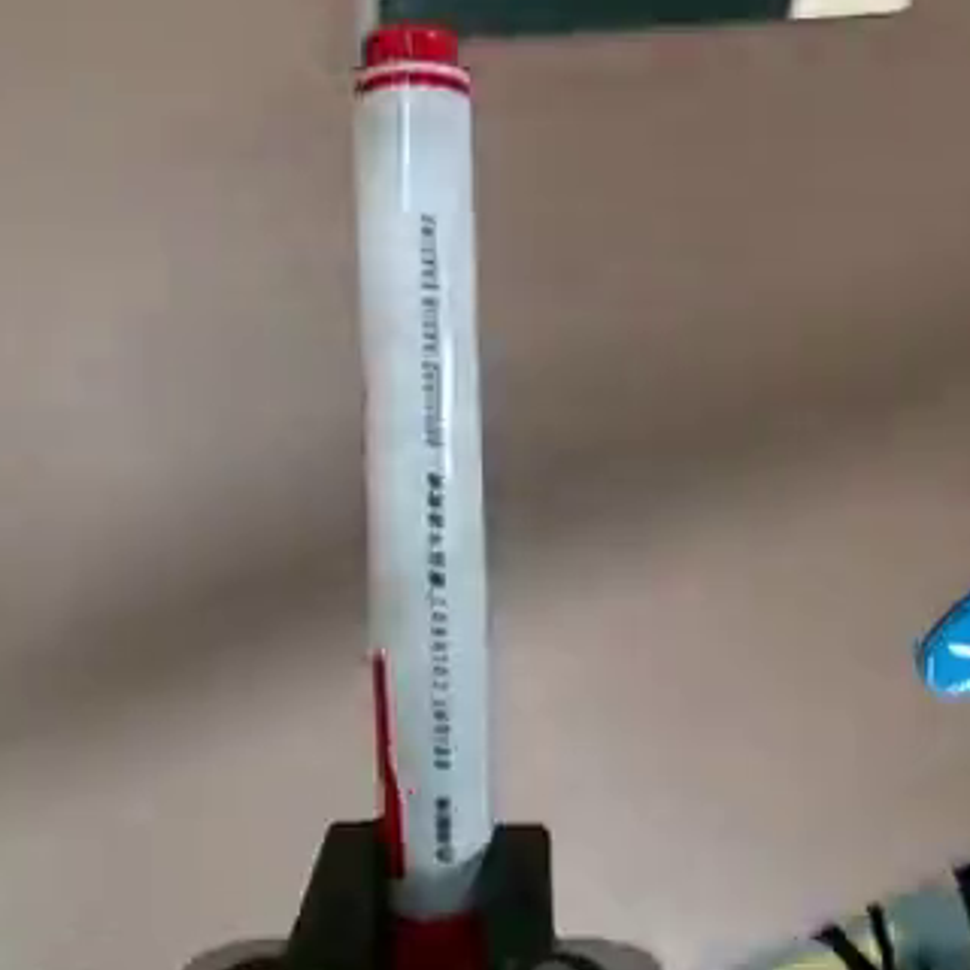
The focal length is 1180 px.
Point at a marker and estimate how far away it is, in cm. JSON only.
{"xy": [416, 92], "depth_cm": 14.3}
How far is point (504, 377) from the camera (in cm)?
53.6
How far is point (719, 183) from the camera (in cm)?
50.2
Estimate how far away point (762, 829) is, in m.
0.967
